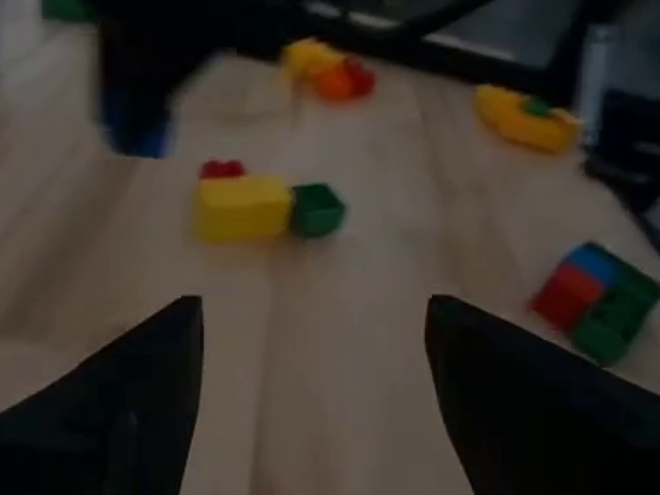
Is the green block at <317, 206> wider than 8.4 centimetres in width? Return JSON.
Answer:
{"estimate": false}
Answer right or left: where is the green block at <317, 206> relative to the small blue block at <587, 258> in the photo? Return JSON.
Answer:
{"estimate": "left"}
